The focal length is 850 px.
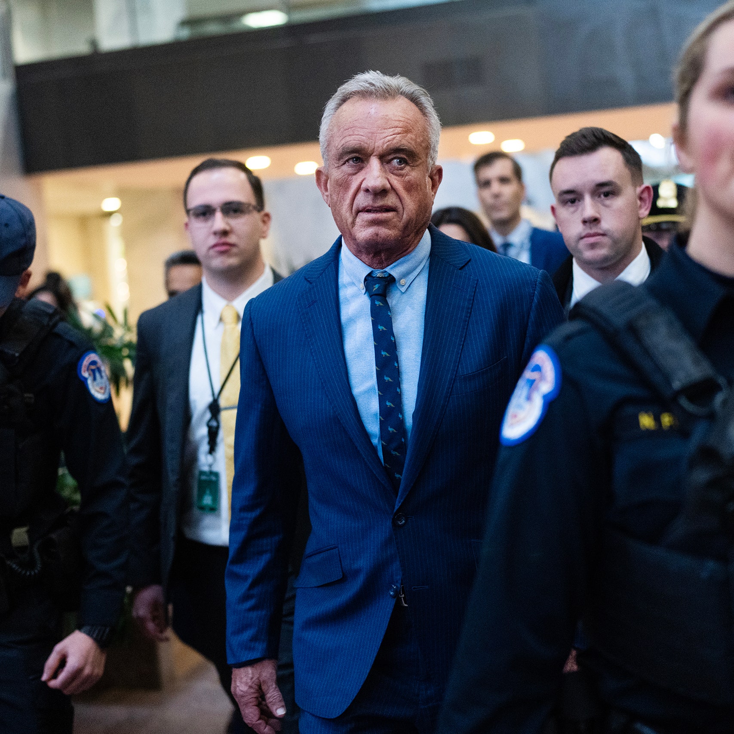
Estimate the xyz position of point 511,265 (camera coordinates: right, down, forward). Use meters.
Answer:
(0.28, -0.20, 1.64)

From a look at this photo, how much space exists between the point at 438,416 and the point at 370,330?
236 millimetres

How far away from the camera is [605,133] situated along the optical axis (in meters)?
2.38

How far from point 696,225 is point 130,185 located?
9.45m

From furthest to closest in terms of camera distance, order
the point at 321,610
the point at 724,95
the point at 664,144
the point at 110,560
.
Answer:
1. the point at 664,144
2. the point at 110,560
3. the point at 321,610
4. the point at 724,95

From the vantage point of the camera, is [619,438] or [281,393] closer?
[619,438]

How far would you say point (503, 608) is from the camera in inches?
39.0

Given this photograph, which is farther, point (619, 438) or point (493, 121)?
point (493, 121)

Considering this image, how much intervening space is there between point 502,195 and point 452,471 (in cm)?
274

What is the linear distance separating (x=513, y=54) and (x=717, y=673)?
21.4 ft

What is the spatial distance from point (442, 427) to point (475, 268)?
344 mm

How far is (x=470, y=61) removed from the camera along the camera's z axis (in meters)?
6.84

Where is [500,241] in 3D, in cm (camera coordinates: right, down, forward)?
(64, -60, 409)

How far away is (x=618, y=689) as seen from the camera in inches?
39.3

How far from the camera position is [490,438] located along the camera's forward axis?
1.51m

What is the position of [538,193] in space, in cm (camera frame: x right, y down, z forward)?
(127, -128, 630)

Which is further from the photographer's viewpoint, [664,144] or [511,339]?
[664,144]

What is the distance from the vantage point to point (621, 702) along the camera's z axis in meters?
0.99

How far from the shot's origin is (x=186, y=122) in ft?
25.4

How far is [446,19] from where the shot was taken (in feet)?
22.4

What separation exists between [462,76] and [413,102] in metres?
5.56

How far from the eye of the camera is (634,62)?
6461mm

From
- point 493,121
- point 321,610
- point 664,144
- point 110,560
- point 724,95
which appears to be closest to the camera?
point 724,95
